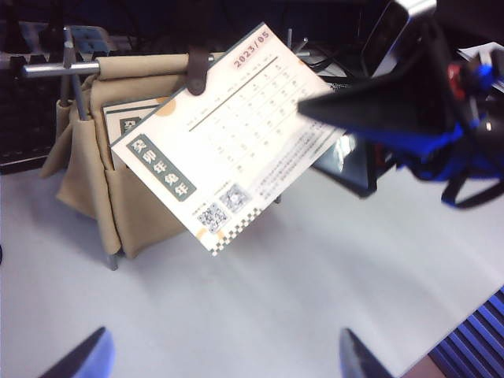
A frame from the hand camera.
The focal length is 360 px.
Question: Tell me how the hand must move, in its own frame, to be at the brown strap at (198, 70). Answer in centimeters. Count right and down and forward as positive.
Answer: (-3.4, -3.1, 19.2)

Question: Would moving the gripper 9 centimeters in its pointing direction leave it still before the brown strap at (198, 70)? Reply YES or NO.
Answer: YES

